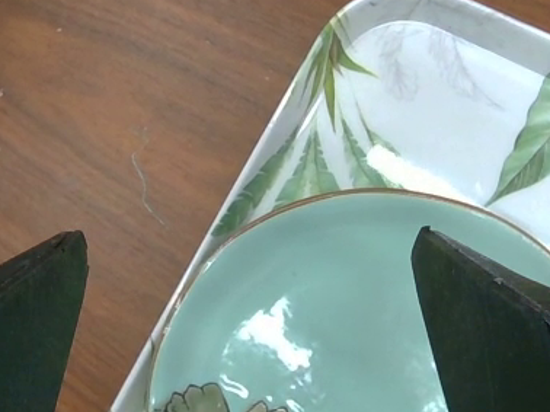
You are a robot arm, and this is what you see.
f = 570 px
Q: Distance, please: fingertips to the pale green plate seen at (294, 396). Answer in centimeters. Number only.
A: 13.1
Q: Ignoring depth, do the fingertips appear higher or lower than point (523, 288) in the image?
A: higher
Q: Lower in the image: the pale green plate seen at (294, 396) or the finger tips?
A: the pale green plate seen at (294, 396)
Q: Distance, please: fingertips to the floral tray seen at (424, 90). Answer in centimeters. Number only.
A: 15.0
